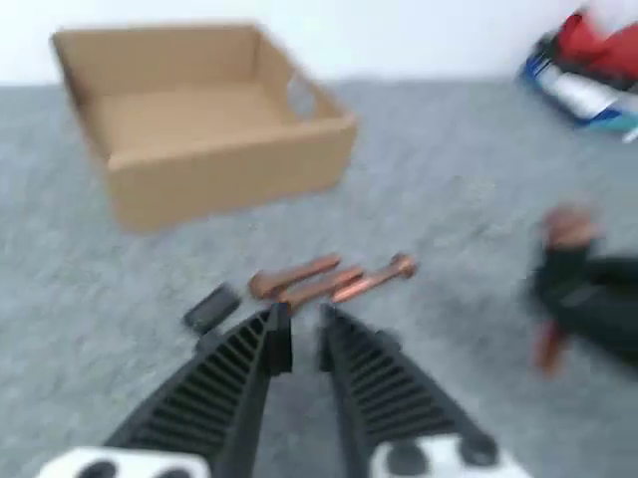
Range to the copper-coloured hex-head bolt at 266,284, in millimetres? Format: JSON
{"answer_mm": 294}
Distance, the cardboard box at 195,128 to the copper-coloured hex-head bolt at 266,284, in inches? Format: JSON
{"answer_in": 7.9}
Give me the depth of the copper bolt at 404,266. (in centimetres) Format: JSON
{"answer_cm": 33.3}
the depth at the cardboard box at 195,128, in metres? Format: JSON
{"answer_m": 0.420}
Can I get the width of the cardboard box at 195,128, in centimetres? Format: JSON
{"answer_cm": 20.0}
